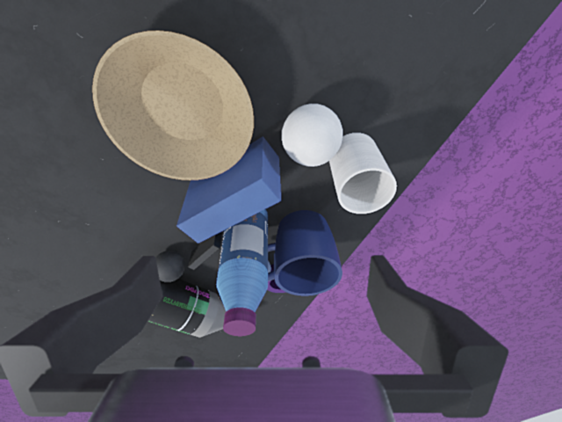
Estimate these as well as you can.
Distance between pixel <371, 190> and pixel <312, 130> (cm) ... 10.3 cm
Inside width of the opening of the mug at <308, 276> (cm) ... 7.1 cm
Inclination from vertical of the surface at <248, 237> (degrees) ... 0°
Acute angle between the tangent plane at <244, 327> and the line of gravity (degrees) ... 90°
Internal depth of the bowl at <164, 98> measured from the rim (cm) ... 2.8 cm
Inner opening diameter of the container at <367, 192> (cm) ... 5.0 cm
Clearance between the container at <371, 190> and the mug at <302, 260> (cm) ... 5.8 cm
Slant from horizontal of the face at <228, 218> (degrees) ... 0°
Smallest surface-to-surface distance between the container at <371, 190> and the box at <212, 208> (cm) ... 5.4 cm
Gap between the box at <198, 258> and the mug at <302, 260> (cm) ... 4.0 cm
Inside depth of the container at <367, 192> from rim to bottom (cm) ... 6.4 cm
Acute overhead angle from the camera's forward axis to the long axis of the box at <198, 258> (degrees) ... 45°
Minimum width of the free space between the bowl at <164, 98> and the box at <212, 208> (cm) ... 0.5 cm
